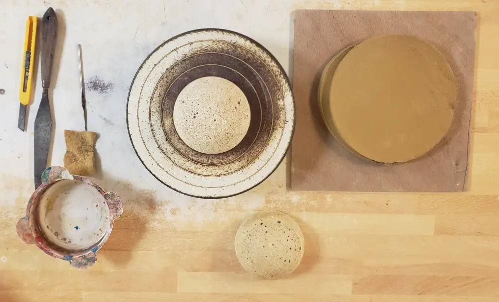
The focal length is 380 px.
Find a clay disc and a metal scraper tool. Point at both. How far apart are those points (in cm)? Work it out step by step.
Clay disc: pixel (392, 98), depth ~ 52.6 cm
Metal scraper tool: pixel (45, 103), depth ~ 56.5 cm
Gap in the image plane ~ 50.2 cm
Depth gap = 56.5 - 52.6 = 3.9 cm
Total distance = sqrt(gap in the image plane**2 + depth gap**2) = sqrt(50.2**2 + 3.9**2) = 50.4 cm
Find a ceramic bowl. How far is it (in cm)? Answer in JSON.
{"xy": [210, 114], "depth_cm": 50.2}
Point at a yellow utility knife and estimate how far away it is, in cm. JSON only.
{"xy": [27, 70], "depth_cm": 56.1}
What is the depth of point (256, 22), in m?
0.574
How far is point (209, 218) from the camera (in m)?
0.592
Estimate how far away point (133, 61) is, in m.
0.574
